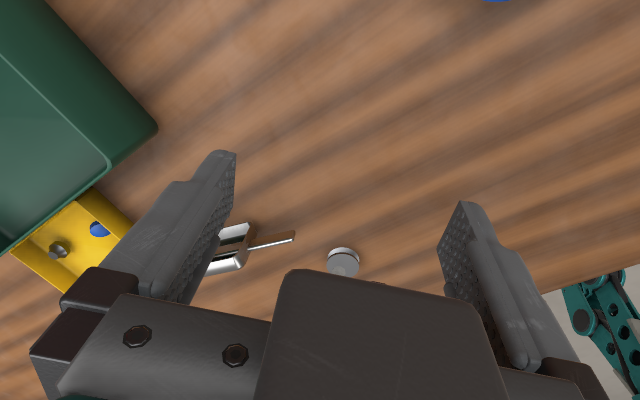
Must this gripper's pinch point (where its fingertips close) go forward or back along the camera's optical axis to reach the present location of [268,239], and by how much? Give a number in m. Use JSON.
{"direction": "forward", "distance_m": 0.204}

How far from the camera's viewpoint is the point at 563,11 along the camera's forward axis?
0.258 meters

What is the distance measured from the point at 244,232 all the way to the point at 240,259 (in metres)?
0.056

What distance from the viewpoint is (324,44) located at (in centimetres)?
28.8

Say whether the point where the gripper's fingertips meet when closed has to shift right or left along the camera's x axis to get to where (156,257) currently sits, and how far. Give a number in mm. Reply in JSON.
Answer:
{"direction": "left", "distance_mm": 52}

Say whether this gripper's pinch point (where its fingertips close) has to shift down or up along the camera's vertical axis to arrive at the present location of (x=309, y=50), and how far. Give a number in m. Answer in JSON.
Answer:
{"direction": "up", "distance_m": 0.122}

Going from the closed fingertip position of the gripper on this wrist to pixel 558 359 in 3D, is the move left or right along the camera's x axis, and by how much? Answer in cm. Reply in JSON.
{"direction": "right", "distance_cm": 4.9}

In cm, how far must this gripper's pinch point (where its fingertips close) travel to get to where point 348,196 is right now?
20.4

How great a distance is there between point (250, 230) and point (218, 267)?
51 mm

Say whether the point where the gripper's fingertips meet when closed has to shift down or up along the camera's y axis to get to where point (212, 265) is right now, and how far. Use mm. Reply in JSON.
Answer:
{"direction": "down", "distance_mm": 62}

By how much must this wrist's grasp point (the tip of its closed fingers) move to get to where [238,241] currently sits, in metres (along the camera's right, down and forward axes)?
(-0.099, 0.044, 0.239)

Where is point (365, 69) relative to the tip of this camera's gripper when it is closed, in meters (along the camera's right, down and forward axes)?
(0.028, -0.108, 0.137)

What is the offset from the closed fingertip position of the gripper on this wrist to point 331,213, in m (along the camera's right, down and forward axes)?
(0.002, 0.013, 0.217)

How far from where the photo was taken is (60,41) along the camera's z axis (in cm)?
28.4

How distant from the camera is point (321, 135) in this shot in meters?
0.330

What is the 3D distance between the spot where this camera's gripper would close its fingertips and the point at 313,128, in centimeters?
18.2

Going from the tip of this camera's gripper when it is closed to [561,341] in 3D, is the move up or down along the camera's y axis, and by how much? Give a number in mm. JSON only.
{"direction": "down", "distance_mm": 36}

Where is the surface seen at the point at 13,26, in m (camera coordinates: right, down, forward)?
(-0.217, -0.123, 0.256)

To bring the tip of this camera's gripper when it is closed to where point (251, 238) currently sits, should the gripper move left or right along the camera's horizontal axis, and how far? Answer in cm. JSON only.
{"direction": "left", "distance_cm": 8.1}

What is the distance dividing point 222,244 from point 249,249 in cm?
5.6
